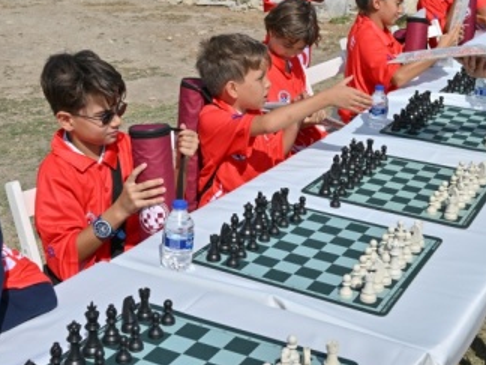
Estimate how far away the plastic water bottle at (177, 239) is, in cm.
255.7
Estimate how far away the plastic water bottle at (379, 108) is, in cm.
408.2
